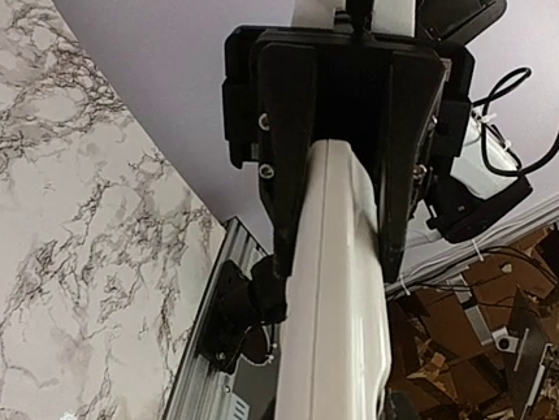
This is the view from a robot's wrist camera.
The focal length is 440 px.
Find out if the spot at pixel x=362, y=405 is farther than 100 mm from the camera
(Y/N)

N

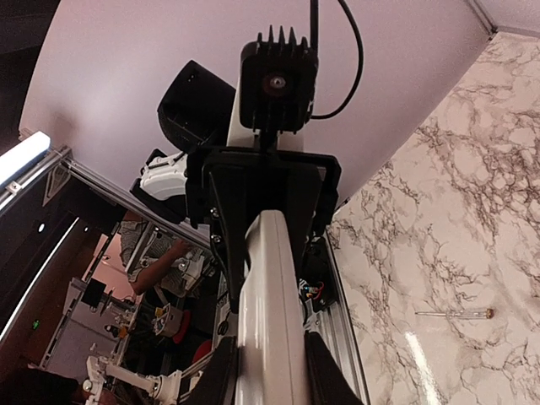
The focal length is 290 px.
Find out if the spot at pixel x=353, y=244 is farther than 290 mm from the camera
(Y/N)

Y

